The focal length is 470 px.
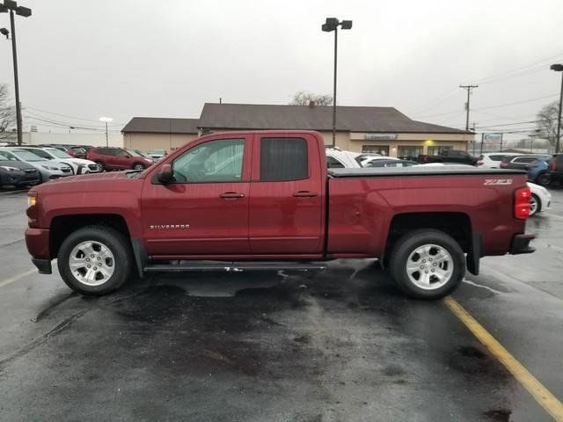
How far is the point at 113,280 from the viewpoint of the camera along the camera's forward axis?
5277mm

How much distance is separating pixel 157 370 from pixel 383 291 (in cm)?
303

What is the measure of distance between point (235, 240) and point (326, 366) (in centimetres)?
192

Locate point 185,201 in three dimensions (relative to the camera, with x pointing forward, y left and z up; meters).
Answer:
(5.07, 1.05, 0.10)

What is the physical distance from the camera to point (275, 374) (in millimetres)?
3555

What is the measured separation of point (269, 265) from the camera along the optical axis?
5234 millimetres

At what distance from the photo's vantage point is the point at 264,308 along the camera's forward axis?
503 cm

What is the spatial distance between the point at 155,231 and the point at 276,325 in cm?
172

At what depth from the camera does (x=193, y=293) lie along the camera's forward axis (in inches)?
219

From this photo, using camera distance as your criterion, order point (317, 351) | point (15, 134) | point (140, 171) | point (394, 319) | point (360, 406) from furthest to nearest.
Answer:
1. point (15, 134)
2. point (140, 171)
3. point (394, 319)
4. point (317, 351)
5. point (360, 406)

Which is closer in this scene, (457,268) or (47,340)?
(47,340)

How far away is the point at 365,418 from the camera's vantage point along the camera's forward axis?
3.00 m

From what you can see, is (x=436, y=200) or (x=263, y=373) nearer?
(x=263, y=373)

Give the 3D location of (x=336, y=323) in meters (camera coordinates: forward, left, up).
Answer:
(4.62, -0.55, -1.11)

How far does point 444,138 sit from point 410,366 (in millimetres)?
47654

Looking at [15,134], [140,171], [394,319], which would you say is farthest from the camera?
[15,134]

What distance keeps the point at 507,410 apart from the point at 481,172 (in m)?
2.71

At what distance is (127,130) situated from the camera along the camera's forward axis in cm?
5306

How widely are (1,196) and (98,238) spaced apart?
13.5 metres

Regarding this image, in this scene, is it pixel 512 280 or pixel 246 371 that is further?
pixel 512 280

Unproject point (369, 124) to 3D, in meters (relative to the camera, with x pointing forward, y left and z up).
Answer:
(49.25, -9.36, 9.17)

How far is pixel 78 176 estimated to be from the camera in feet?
18.7

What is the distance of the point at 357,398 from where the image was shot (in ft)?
10.6
